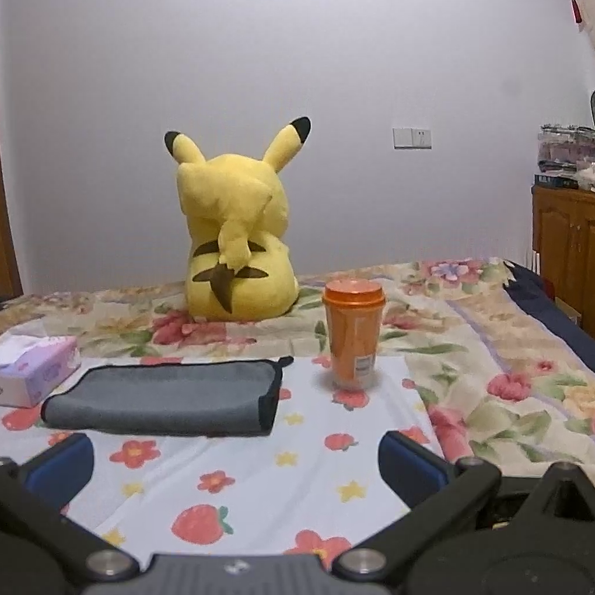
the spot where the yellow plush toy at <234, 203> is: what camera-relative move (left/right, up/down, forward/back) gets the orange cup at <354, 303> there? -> 14 cm to the left, 20 cm up, 28 cm forward
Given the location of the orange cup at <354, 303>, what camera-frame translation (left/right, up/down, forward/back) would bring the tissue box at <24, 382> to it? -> 40 cm to the right, 9 cm up, 4 cm back
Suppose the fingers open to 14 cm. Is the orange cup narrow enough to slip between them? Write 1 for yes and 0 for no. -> 1
